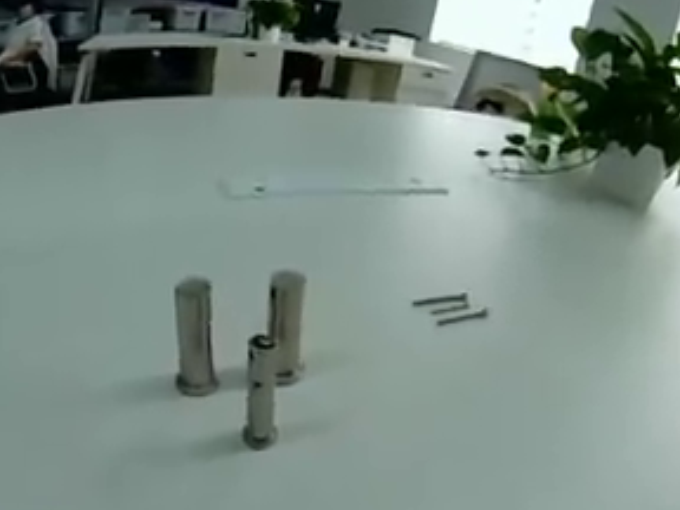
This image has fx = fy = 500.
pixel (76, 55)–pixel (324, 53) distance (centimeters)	287.4
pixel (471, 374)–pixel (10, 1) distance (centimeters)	553.8
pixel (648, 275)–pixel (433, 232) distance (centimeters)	28.8
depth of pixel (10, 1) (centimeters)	373.2
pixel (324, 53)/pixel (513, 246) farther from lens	pixel (324, 53)
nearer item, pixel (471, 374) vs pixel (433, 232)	pixel (471, 374)
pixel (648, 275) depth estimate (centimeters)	54.0
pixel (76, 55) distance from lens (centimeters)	427.3
